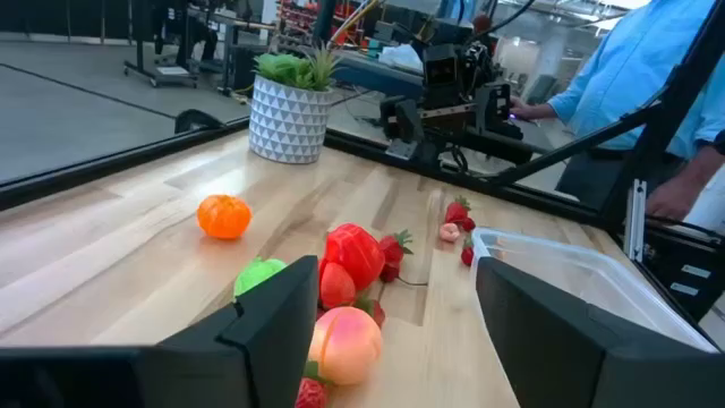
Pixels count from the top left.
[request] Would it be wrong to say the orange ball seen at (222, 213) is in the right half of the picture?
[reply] Yes.
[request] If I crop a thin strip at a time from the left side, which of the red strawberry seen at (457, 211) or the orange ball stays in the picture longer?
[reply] The red strawberry.
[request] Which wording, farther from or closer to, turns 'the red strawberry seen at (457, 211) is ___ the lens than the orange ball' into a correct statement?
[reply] Farther from.
